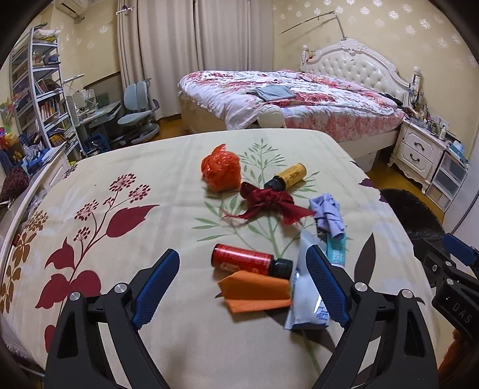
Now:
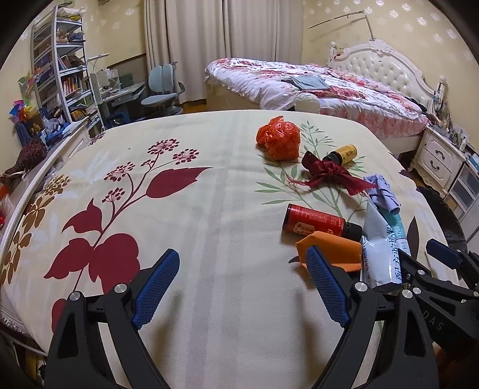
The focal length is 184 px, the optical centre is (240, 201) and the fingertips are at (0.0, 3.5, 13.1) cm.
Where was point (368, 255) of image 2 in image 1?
[296, 292]
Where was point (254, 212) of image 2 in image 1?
[188, 250]
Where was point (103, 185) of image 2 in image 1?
[74, 224]
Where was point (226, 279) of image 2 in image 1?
[162, 312]
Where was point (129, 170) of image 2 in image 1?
[94, 208]
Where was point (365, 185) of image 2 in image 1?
[303, 213]
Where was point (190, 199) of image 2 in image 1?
[139, 238]
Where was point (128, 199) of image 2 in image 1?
[93, 238]
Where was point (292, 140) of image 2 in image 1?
[230, 171]
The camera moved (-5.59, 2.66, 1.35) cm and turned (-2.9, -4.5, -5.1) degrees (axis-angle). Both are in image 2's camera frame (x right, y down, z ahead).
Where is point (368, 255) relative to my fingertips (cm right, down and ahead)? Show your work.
In image 1: (296, 292)
Lens distortion: too large to triangulate
Depth ≈ 12.0 cm
Right of the camera ≈ 10.6 cm
Down from the camera ≈ 4.5 cm
Offset = (right, down, depth) - fingertips = (10.6, 4.5, 12.0) - (0.0, 3.5, 13.1) = (10.6, 1.0, -1.1) cm
Would closing now pinch that exact spot? no
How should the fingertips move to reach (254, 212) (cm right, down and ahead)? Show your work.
In image 1: (188, 250)
Lens distortion: small
Corrected for the turn = (188, 250) rotated by (2.9, 4.5, 5.1) degrees = (200, 235)
Parallax in x = 200 - 254 = -54 px
Pixels from centre = 200 - 240 = -40 px
Depth = (focal length · move right - pixels from centre · move ahead) / parallax = (184 · (-5.59) - (-40) · 1.35) / (-54) = (-1028.56 - (-54)) / (-54) = -974.56 / (-54) = 18.0 cm
Right of the camera = (x - centre x) · depth / focal length = (254 - 240) · 18.0 / 184 = 1.4 cm
Down from the camera = (y - centre y) · depth / focal length = (212 - 201) · 18.0 / 184 = 1.1 cm
Offset = (right, down, depth) - fingertips = (1.4, 1.1, 18.0) - (0.0, 3.5, 13.1) = (1.4, -2.4, 4.9) cm
Would closing now pinch that exact spot? no
